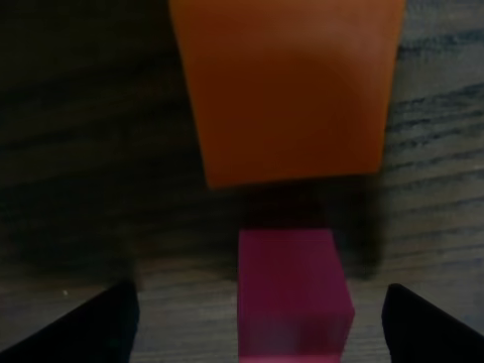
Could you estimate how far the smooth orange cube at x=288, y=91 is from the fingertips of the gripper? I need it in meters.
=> Close to 0.073 m.
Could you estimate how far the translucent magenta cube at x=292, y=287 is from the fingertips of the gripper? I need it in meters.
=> Close to 0.027 m.
